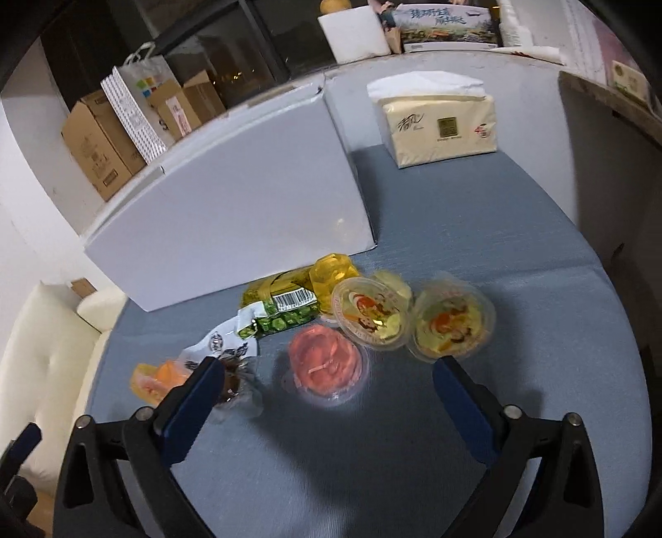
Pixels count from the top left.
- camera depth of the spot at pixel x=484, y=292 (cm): 13.9
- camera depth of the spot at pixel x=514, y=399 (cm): 9.5
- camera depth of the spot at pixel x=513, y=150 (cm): 34.7
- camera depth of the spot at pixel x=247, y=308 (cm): 17.0
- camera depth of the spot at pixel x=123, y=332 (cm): 25.9
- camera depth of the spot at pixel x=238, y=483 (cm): 11.2
